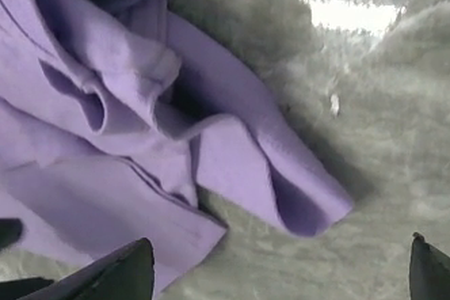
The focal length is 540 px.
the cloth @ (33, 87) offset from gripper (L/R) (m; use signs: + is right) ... -0.121
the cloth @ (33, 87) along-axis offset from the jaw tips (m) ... 0.114
